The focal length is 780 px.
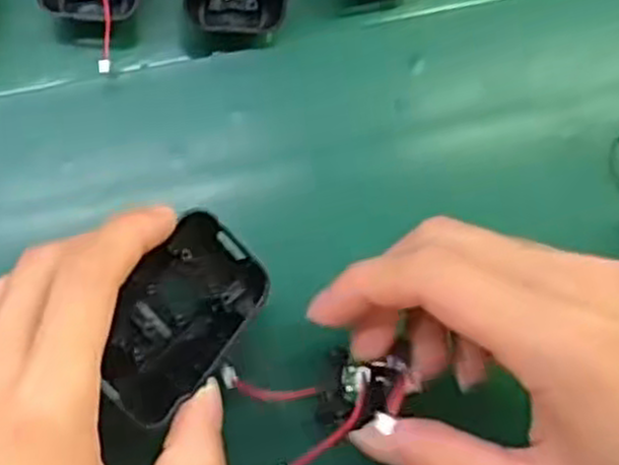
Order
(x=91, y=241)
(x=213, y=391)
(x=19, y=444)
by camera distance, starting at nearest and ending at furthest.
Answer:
(x=19, y=444)
(x=91, y=241)
(x=213, y=391)

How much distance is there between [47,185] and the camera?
0.993ft

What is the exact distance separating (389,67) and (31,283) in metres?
0.179

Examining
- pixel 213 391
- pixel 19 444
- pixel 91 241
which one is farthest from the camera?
pixel 213 391

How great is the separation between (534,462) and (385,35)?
0.183 m

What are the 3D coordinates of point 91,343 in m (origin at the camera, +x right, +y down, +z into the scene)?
(-0.061, 0.031, 0.218)

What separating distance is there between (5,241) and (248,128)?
107mm

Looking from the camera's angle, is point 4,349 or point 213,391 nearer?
point 4,349

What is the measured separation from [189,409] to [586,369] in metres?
0.116

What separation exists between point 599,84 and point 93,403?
0.246 m

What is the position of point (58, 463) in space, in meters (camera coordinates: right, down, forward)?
(-0.067, 0.061, 0.206)

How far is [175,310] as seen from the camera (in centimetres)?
28.4

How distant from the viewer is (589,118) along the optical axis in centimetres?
34.0

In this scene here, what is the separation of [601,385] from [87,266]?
5.43 inches

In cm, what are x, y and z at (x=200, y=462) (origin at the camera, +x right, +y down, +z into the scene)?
(-3.4, 6.9, 24.2)

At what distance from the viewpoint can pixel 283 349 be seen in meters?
0.307

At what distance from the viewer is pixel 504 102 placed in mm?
334

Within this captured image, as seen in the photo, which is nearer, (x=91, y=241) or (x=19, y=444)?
(x=19, y=444)

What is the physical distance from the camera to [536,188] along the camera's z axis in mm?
334

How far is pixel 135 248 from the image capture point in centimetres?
23.7

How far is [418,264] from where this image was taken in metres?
0.232

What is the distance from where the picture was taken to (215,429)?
252mm
